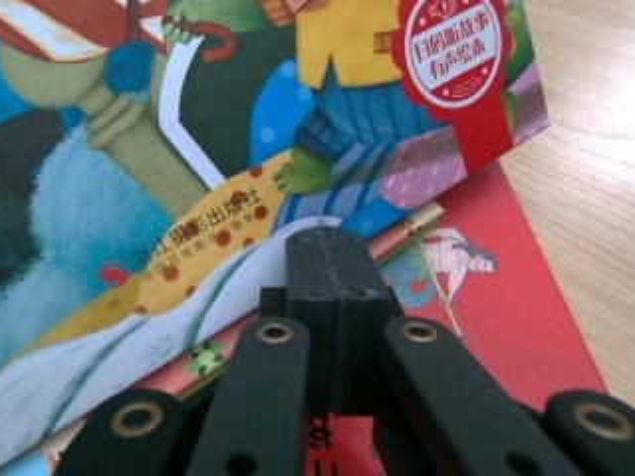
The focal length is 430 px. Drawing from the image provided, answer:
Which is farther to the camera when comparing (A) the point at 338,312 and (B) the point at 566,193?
(B) the point at 566,193

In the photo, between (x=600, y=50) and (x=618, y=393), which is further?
(x=600, y=50)

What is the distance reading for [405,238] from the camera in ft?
0.42

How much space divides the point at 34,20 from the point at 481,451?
10.6 centimetres

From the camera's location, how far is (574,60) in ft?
0.60

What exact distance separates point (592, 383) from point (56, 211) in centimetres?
13.5

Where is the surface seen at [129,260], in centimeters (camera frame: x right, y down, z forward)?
(-4.6, 0.6, 10.2)

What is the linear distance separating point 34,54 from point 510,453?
4.18 inches

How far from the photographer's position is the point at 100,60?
8.9 cm

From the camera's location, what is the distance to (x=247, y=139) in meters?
0.11

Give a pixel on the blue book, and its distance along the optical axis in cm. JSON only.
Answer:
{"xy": [165, 149], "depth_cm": 9.9}

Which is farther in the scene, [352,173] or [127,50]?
[352,173]

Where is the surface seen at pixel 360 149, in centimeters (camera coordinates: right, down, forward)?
(1.1, -2.4, 11.7)

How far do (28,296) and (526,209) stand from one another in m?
0.15

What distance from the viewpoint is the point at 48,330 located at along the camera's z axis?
0.10 m

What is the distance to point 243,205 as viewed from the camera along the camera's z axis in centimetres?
11.0

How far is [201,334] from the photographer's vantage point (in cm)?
9.4

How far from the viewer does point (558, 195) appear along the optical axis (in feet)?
0.50
